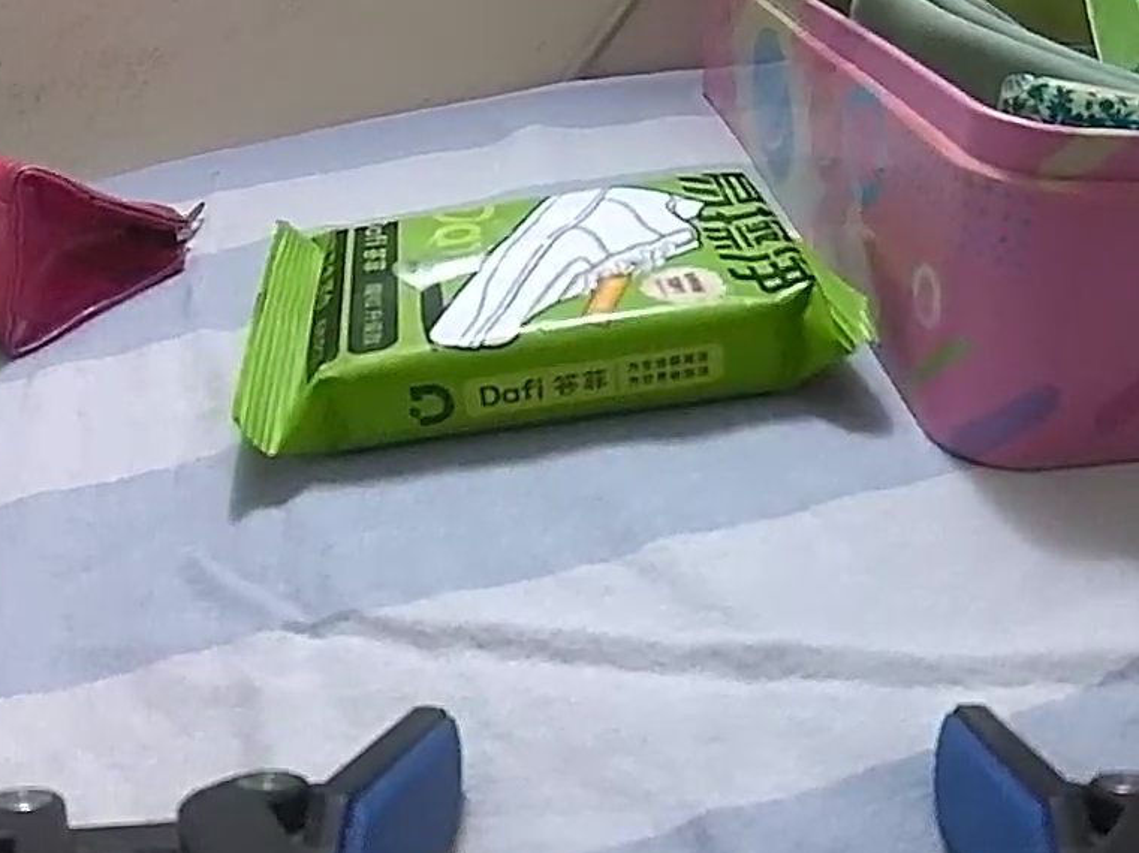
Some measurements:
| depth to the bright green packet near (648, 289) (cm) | 24.2 |
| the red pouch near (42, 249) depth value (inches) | 11.1 |
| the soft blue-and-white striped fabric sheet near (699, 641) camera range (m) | 0.192 |
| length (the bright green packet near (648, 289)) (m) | 0.132 |
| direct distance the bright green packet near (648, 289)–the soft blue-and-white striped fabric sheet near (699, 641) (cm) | 8.6 |
